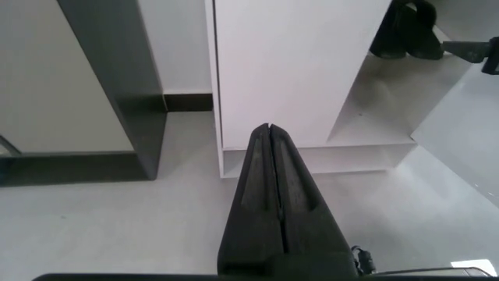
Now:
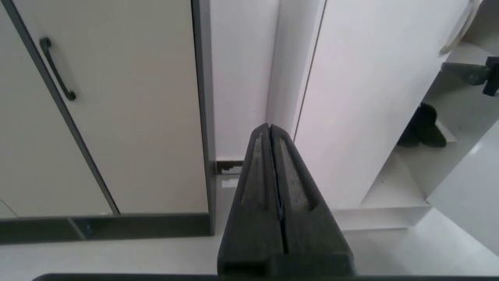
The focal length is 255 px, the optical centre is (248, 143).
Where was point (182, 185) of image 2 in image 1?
[82, 113]
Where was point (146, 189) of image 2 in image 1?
[37, 119]
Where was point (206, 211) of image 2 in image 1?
[130, 149]
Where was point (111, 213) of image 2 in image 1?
[7, 153]
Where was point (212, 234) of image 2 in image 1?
[151, 178]
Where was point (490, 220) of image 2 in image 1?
[487, 156]
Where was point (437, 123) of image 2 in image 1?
[434, 28]
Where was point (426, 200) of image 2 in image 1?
[410, 136]
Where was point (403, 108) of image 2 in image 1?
out of view
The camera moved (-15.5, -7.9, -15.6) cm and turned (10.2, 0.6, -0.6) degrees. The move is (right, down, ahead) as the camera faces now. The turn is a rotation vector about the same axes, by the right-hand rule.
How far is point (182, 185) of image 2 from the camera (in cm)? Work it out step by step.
Match in image 1: (82, 113)
Lens distortion: small
With the camera's turn undone = (82, 113) rotated by (-10.2, -0.6, 0.6) degrees = (79, 157)
Disparity in x = 79 - 182 = -103 px
Pixels from centre = 79 - 248 = -169 px
Depth = (focal length · move right - pixels from centre · move ahead) / disparity = (255 · (-15.5) - (-169) · (-15.6)) / (-103) = (-3952.5 - 2636.4) / (-103) = -6588.9 / (-103) = 64.0 cm
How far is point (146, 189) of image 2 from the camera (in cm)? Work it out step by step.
Match in image 1: (37, 119)
Lens distortion: small
With the camera's turn undone = (37, 119) rotated by (-10.2, -0.6, 0.6) degrees = (33, 162)
Disparity in x = 33 - 146 = -113 px
Pixels from centre = 33 - 248 = -215 px
Depth = (focal length · move right - pixels from centre · move ahead) / disparity = (255 · (-15.5) - (-215) · (-15.6)) / (-113) = (-3952.5 - 3354) / (-113) = -7306.5 / (-113) = 64.7 cm
